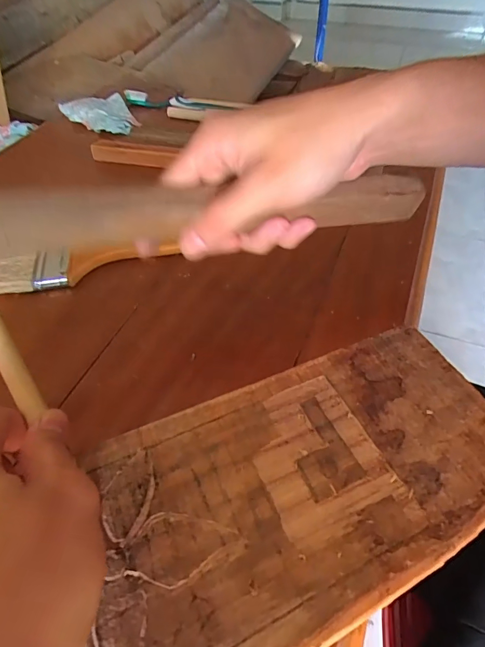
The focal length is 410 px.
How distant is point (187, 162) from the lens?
238 mm

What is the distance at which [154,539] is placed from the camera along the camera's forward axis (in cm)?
18.0

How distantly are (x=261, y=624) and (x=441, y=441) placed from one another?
0.396 ft

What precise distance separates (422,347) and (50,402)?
0.798 ft

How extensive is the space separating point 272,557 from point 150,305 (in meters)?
0.212

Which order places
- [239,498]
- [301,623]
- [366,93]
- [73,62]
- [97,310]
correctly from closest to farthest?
[301,623]
[239,498]
[366,93]
[97,310]
[73,62]

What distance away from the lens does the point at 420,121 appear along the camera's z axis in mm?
234

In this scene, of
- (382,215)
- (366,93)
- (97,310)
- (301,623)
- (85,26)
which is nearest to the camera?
(301,623)

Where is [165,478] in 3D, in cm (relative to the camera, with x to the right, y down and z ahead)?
(-3.7, 7.5, 19.7)

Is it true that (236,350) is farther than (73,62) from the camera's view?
No

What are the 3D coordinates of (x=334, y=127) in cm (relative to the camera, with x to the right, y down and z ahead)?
(5.0, -10.7, 22.0)

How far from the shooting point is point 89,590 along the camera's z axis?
0.382 ft

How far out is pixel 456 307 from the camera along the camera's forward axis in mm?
1220

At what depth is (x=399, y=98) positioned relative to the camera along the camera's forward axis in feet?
0.722

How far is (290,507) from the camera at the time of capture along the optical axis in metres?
0.188

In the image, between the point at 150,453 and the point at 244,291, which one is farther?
the point at 244,291

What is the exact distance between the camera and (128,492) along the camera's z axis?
0.193 metres

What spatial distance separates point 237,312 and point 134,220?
0.116 meters

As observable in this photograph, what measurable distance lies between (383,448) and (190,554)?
105 millimetres

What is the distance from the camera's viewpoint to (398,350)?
0.245 metres

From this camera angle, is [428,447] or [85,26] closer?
[428,447]

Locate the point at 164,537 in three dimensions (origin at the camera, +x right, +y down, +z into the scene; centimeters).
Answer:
(-3.5, 9.5, 18.0)

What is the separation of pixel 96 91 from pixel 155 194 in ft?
3.096
